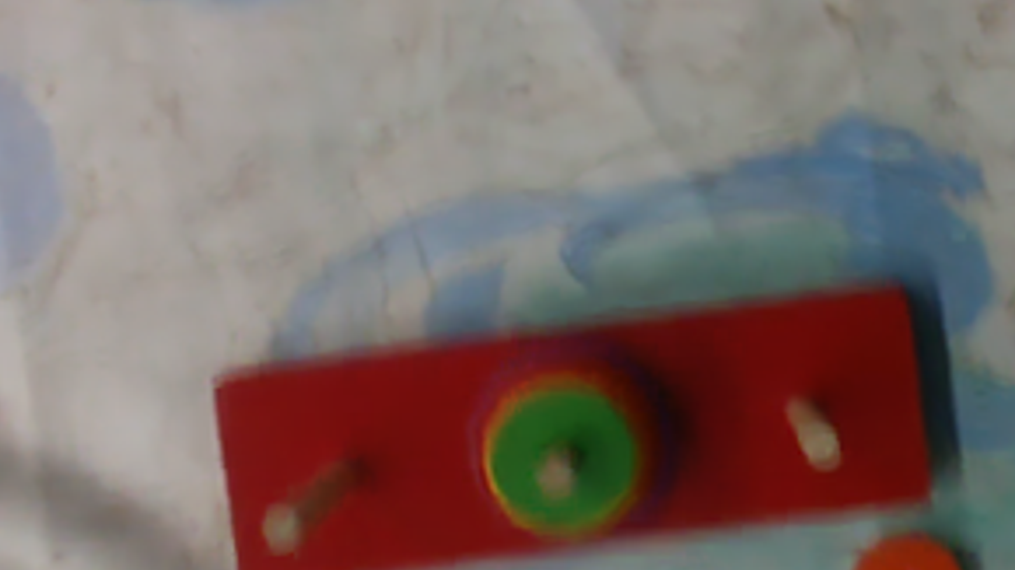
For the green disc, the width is 0.04 m.
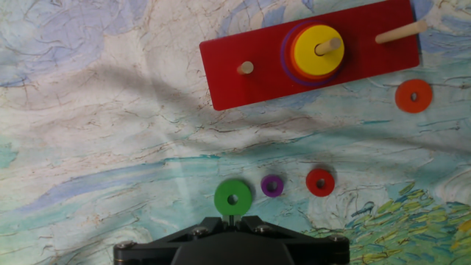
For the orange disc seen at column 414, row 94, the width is 0.03 m.
